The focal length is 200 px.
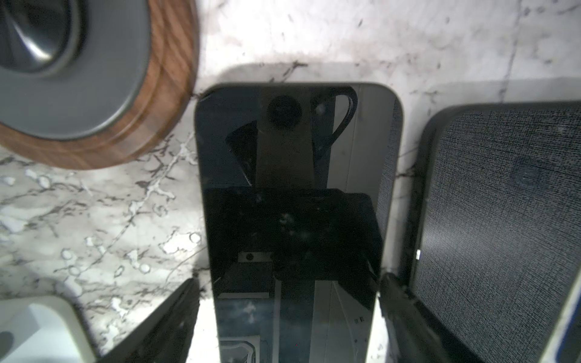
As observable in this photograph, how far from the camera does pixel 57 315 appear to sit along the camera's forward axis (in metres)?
0.09

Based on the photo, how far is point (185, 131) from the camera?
0.258 feet

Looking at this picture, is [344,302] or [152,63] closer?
[152,63]

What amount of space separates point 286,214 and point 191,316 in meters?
0.06

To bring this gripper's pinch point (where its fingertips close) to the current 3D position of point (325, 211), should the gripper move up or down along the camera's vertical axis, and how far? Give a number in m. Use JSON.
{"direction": "up", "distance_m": 0.036}

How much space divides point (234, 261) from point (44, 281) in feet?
0.30

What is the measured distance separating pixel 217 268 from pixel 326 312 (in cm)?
5.3

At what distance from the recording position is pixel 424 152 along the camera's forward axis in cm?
7.8

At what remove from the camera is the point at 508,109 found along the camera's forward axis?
0.233ft

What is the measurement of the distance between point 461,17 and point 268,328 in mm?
138

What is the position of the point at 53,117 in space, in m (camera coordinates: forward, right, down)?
(0.067, -0.076, -0.018)

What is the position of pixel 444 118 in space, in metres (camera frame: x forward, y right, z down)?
(0.074, 0.059, -0.019)

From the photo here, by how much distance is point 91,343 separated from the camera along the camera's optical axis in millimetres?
104

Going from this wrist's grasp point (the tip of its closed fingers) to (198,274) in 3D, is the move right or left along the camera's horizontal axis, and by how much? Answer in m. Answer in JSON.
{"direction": "left", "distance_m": 0.038}

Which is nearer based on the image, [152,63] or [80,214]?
[152,63]

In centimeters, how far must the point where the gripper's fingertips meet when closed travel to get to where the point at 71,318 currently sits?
9.8

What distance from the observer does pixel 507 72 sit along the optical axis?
0.244 feet

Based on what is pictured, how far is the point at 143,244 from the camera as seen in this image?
0.297 feet

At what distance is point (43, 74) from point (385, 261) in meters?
0.14

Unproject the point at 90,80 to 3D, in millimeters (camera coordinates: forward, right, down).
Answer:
(65, -61, -28)

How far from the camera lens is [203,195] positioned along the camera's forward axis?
0.08m

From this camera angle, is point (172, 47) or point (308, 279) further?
point (308, 279)

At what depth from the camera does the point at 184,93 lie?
0.238ft

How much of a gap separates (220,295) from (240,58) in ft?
0.30

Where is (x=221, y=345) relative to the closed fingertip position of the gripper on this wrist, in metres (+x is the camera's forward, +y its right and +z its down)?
(0.002, -0.028, 0.026)
